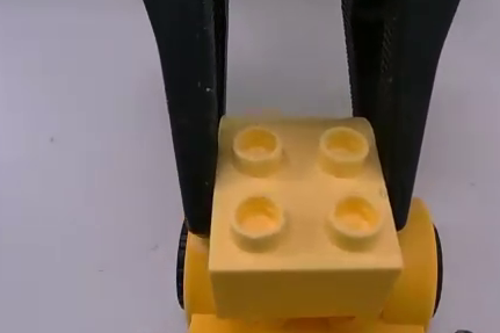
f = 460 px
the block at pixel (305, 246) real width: 3.4 cm.
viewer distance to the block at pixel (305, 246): 8.3 cm.
